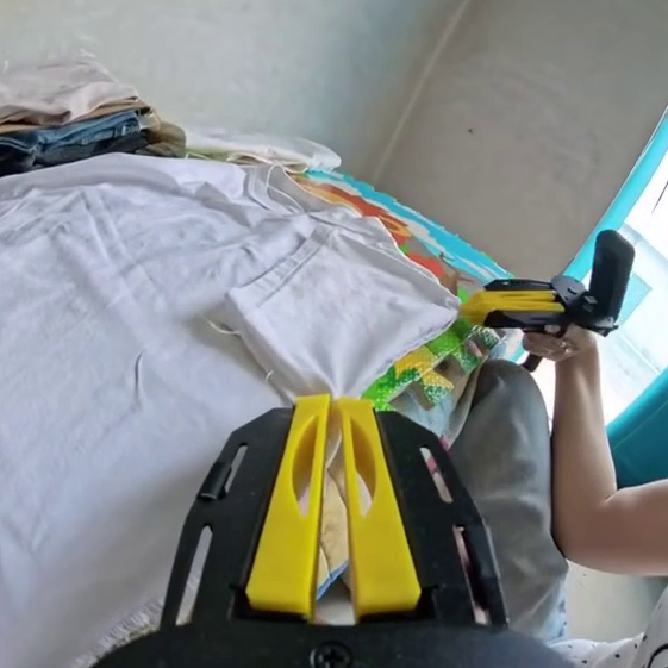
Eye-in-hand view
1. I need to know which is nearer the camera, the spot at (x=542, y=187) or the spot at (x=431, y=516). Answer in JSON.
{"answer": "spot at (x=431, y=516)"}
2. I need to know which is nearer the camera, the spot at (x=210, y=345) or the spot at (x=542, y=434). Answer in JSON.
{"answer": "spot at (x=210, y=345)"}
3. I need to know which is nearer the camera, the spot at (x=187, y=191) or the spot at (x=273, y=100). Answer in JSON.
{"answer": "spot at (x=187, y=191)"}
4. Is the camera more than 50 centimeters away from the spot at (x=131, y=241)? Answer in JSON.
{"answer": false}
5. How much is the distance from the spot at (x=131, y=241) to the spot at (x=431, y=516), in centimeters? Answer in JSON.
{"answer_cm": 40.2}
